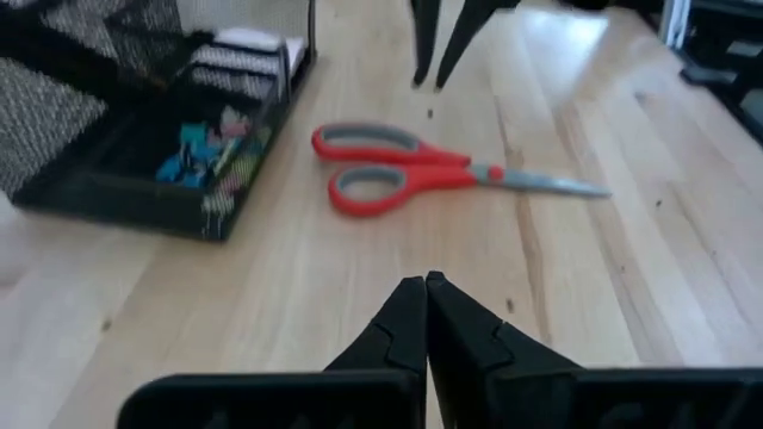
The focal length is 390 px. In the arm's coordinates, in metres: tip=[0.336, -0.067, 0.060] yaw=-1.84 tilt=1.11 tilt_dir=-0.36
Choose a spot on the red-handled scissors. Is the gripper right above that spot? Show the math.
Red-handled scissors: at (420, 167)
Spot straight below the gripper: (379, 380)
Offset right in the image ≈ 0.024 m
Offset up in the image ≈ 0.134 m
Image right, in the arm's axes = (cos(yaw), sin(yaw)) = (cos(-1.84), sin(-1.84)) = (-0.266, -0.964)
Image up, in the arm's axes = (-sin(yaw), cos(yaw)) = (0.964, -0.266)
Move = offset right · image right + offset up · image up = 0.024 · (-0.266, -0.964) + 0.134 · (0.964, -0.266) = (0.123, -0.059) m
New position = tip + move = (0.336, -0.067) + (0.123, -0.059) = (0.459, -0.126) m
Distance to move = √(0.123² + (-0.059)²) = 0.136 m
Lined up (within 0.02 m)? 0.136 ≥ 0.02, so no
